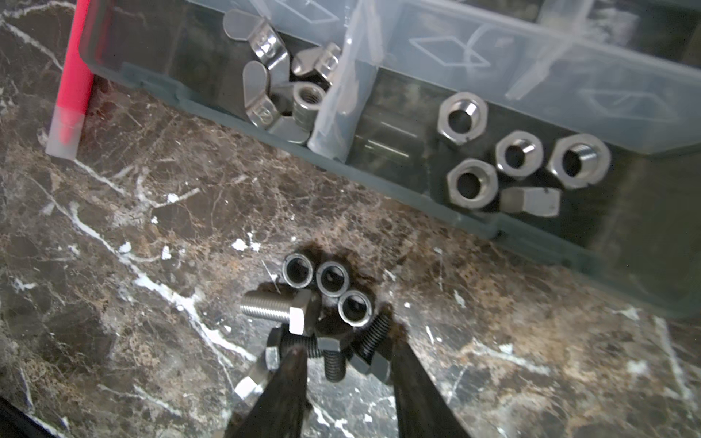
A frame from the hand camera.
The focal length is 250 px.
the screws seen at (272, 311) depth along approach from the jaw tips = 5.0cm
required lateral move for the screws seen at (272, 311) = left
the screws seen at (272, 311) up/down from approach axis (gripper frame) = down 2.9cm
